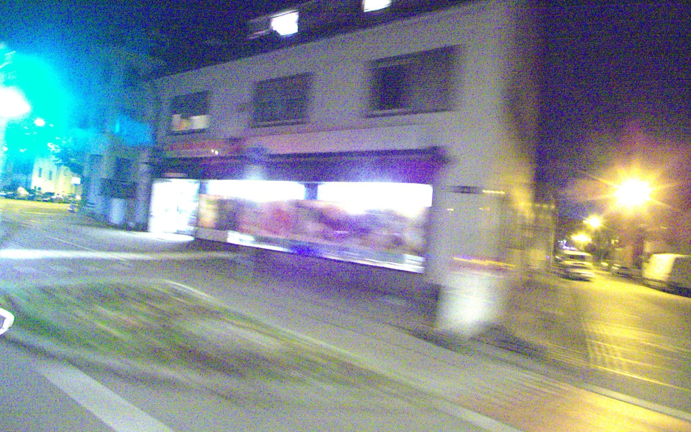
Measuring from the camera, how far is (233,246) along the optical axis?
1263 centimetres

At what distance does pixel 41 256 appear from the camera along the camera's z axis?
7.31 meters

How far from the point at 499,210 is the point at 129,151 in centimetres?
2262

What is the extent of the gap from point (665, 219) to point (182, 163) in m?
51.1

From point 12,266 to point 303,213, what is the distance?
6.75m

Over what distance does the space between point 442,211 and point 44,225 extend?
1453 centimetres

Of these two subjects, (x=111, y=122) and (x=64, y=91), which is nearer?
(x=64, y=91)

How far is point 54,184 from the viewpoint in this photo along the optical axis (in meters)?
60.2

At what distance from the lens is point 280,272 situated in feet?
31.9

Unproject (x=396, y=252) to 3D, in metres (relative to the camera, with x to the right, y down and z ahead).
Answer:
(1.32, 0.69, 9.47)

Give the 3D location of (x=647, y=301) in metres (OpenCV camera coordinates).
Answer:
(13.42, 3.27, 15.86)

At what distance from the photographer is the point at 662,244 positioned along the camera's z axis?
41.4m

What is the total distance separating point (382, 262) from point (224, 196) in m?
6.60

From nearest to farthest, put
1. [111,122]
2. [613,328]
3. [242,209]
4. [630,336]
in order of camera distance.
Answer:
[630,336] < [613,328] < [242,209] < [111,122]

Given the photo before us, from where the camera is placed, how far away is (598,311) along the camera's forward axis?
11435mm

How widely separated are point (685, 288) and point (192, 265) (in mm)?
30083

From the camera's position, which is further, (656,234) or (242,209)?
(656,234)

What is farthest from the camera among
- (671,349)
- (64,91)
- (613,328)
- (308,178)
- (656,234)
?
(656,234)

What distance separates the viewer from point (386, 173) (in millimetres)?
9650

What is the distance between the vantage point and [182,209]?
15785mm

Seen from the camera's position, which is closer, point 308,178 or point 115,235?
point 308,178

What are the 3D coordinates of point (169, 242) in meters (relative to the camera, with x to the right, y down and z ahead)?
(-6.25, 0.58, 12.51)

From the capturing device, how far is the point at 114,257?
849 cm
